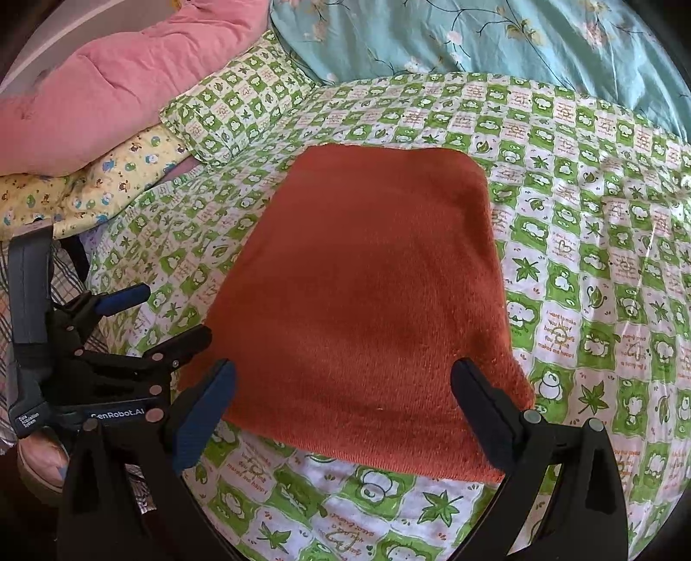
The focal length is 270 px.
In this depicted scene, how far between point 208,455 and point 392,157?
33.3cm

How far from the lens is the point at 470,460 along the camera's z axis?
10.3 centimetres

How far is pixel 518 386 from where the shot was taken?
4.20 inches

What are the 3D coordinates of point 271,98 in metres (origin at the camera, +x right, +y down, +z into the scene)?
(-0.163, -0.427, 0.485)

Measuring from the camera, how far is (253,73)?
0.43m

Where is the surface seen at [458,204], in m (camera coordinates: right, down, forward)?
(0.092, -0.064, 0.191)

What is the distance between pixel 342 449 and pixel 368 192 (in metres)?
0.21

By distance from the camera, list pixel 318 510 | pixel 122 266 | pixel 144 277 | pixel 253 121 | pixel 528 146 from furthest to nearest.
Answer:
pixel 253 121, pixel 122 266, pixel 144 277, pixel 528 146, pixel 318 510

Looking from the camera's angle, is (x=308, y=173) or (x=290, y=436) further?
(x=308, y=173)

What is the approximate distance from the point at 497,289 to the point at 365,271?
8.8 cm

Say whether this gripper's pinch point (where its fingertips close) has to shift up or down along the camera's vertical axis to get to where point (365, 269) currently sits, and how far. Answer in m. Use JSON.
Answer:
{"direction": "up", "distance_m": 0.047}

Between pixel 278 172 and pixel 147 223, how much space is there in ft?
0.99

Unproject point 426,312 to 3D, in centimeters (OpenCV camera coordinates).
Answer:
(4.9, 1.6, 15.0)

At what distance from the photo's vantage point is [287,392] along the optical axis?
0.483 ft

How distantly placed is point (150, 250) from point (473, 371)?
486 millimetres

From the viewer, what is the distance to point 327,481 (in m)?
0.13

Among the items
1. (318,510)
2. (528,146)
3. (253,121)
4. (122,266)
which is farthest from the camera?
(253,121)

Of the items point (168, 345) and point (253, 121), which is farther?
point (253, 121)

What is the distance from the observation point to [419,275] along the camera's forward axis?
0.539ft

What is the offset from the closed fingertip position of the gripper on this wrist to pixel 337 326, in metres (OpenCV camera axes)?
(-0.004, -0.011, 0.033)

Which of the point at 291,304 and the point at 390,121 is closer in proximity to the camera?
the point at 291,304

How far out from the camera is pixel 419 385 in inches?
5.20

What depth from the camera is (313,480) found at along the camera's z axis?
134mm

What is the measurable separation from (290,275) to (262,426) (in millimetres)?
109

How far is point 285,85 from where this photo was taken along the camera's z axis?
19.01 inches

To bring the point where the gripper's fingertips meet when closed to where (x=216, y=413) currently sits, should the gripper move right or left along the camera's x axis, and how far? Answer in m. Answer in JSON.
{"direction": "left", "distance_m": 0.049}

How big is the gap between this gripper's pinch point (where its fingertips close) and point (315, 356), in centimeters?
3.2
